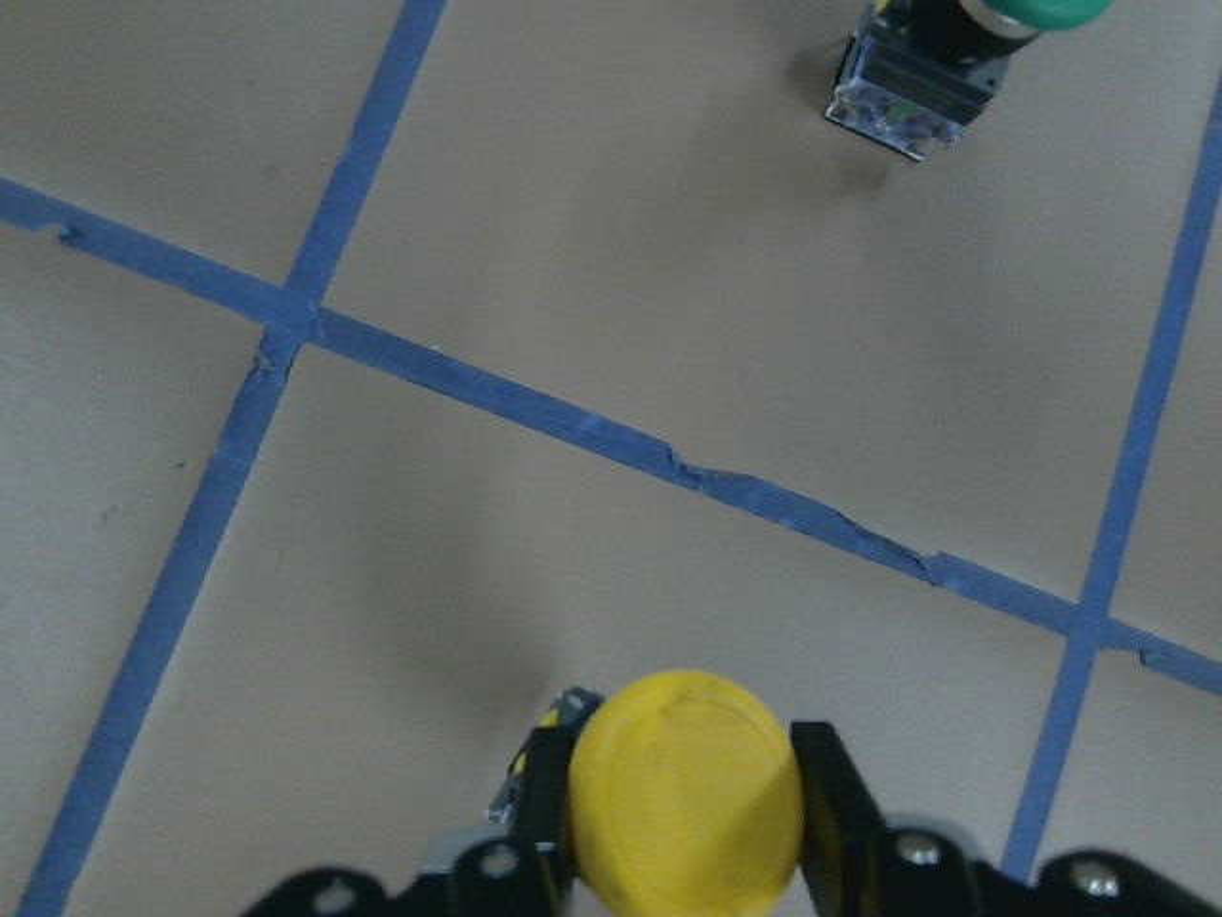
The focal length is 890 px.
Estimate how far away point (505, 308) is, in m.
0.233
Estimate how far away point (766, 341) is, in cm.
24.3
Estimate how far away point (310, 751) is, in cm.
22.1
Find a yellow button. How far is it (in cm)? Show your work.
Position in the image: (684, 788)
Endpoints: (571, 793), (800, 793)
Size in the image = 800 − 571 = 229 px
True size ≈ 3.6 cm
Depth = focal length × true size ÷ size in the image = 890 × 3.6 ÷ 229 = 14.0 cm
